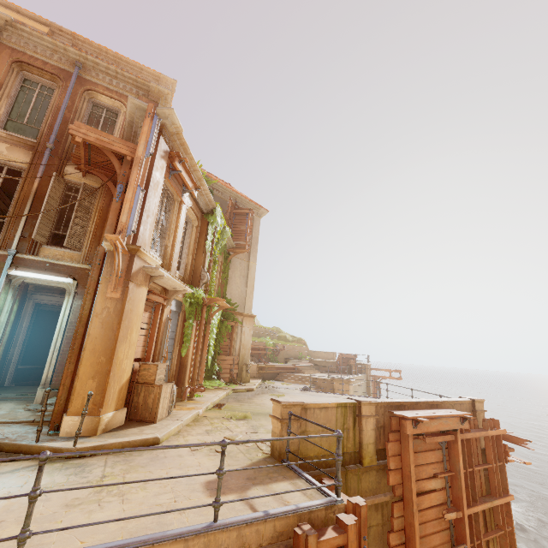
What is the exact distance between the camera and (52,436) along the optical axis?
19.5ft

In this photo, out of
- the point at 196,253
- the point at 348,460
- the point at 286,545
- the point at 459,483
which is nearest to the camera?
the point at 286,545

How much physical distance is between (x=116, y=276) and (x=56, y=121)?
7662 millimetres

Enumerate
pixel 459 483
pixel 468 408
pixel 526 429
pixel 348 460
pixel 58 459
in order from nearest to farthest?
pixel 58 459
pixel 348 460
pixel 459 483
pixel 468 408
pixel 526 429

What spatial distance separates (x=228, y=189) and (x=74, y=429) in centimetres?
1613

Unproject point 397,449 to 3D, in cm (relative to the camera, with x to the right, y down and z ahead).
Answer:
(326, 462, 723)

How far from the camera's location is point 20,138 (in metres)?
9.89

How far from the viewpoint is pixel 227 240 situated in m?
17.8

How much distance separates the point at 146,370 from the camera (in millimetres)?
7926

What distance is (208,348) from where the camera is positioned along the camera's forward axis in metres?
16.4

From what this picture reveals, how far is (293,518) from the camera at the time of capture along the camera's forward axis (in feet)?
13.0

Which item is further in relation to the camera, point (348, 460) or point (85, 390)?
point (348, 460)

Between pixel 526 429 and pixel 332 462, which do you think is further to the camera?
pixel 526 429

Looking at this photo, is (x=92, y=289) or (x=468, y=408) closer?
(x=92, y=289)

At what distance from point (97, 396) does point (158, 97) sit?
12.3 m

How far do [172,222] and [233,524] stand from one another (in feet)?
31.0

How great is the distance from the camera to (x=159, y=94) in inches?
480

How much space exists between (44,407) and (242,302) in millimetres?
14146

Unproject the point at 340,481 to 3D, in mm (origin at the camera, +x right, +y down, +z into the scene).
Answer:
(1082, 3386, 4469)

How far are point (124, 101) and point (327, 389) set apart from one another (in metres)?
22.0

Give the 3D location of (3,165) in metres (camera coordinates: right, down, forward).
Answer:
(-9.44, -3.78, 9.57)

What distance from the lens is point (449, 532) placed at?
7.46m

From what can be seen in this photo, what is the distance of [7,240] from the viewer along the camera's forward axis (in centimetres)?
891
